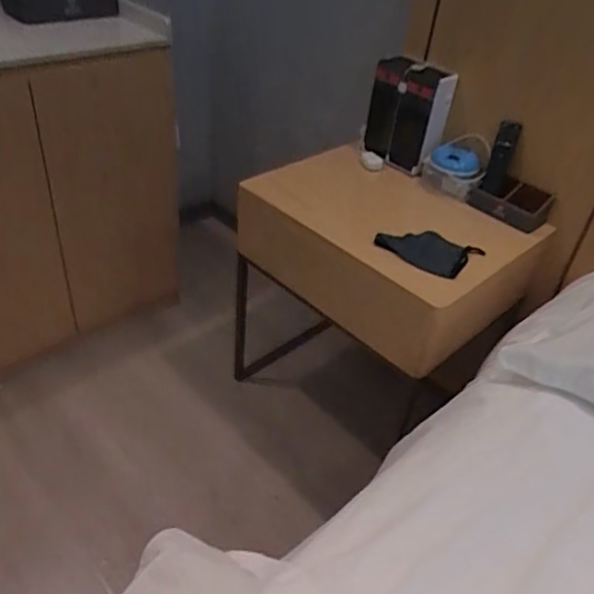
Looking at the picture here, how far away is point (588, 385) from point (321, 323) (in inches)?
34.07

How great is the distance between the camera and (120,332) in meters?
1.548

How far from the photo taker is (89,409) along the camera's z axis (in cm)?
144.8

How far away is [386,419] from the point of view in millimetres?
1454

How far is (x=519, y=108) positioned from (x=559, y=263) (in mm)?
368

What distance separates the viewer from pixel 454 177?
1.293 m

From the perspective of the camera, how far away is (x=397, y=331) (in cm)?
108.7

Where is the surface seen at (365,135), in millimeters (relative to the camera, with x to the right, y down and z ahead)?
(186, -437, 1537)

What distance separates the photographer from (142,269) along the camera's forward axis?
1.350 meters

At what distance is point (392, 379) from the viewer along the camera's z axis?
57.75 inches

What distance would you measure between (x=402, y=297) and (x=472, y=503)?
0.438 meters

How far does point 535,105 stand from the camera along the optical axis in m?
1.290

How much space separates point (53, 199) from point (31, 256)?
19.6 centimetres

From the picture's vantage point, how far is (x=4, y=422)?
53.77 inches

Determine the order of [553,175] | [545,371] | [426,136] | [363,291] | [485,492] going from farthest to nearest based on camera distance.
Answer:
[426,136] → [553,175] → [363,291] → [545,371] → [485,492]

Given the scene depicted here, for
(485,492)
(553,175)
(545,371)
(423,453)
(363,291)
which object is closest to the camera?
(485,492)

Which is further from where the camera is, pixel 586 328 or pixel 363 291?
pixel 363 291

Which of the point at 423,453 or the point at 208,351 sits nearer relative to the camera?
the point at 423,453

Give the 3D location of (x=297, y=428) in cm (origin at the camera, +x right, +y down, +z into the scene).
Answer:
(0.1, 34.7, 149.2)

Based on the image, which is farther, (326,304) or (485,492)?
(326,304)

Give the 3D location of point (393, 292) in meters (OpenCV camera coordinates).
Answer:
(0.176, -0.008, 1.040)

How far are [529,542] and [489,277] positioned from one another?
55.1 cm

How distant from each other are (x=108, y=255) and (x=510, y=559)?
1.052m
